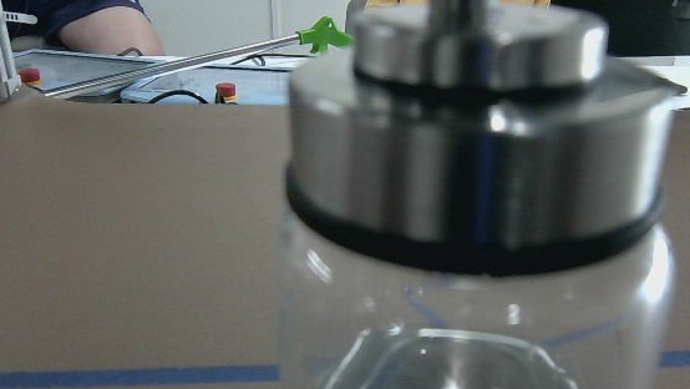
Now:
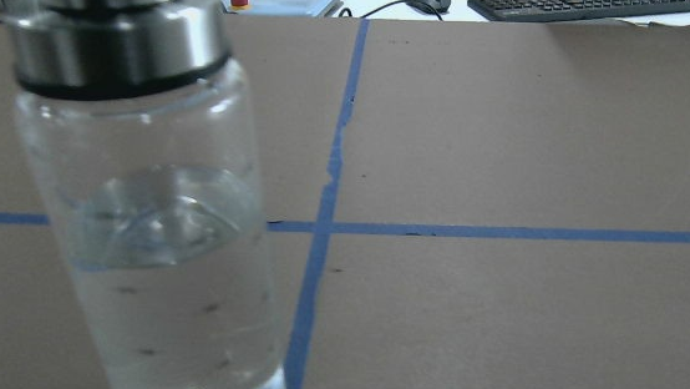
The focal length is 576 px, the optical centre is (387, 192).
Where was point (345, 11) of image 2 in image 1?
hidden
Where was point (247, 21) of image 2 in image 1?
[258, 113]
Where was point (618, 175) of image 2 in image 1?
out of view
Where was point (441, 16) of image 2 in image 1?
hidden
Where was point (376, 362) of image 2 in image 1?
out of view
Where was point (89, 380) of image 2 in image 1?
out of view
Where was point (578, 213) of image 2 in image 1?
out of view
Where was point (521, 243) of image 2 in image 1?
out of view
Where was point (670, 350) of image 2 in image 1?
out of view
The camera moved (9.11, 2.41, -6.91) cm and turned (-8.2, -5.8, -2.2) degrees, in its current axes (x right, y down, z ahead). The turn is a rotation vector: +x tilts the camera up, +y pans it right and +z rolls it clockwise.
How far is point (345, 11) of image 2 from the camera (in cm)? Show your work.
In image 1: hidden, so can't triangulate
Depth by eye ≈ 101.5 cm
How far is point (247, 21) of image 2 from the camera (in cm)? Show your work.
In image 1: (258, 113)
Lens distortion: small
Corrected for the turn = (258, 113) rotated by (8.2, 5.8, 2.2) degrees = (320, 25)
Disparity in x = 320 - 247 = 73 px
Pixels from centre = 320 - 387 = -67 px
Depth = (focal length * move right - pixels from centre * move ahead) / disparity = (576 * 9.11 - (-67) * (-6.91)) / 73 = (5247.36 - 462.97) / 73 = 4784.39 / 73 = 65.5 cm
